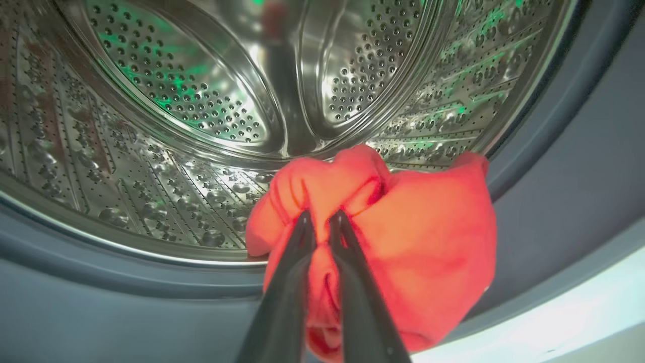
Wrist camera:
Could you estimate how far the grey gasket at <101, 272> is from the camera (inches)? 6.6 inches
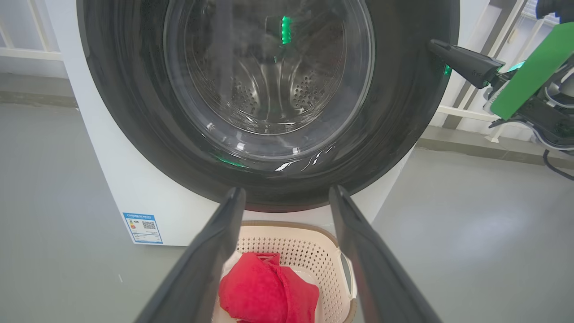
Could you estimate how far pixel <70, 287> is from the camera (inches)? 18.7 inches
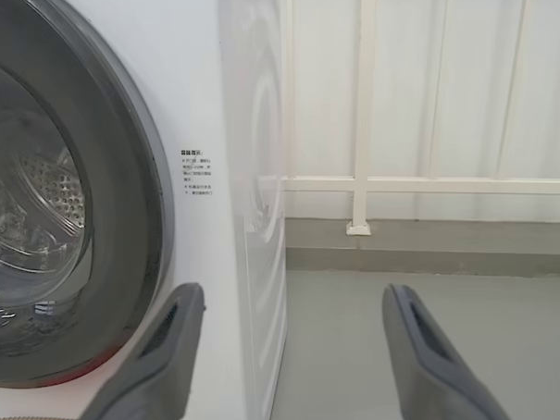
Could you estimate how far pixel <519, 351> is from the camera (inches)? 38.1 inches
